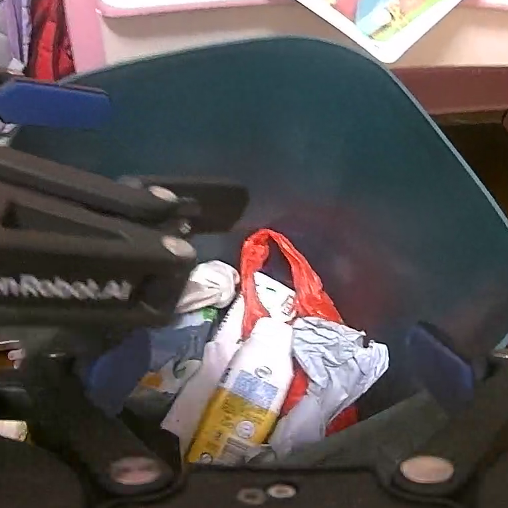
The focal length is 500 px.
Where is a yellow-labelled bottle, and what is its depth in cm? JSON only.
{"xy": [243, 405], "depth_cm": 33.9}
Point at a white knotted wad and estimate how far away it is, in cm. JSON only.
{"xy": [214, 282], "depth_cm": 42.1}
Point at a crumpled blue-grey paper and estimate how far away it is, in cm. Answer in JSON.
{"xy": [332, 358], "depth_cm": 33.8}
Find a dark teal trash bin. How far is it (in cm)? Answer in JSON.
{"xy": [359, 131], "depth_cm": 31.4}
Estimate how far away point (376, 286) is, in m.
0.346
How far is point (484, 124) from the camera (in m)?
1.425
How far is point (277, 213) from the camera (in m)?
0.406
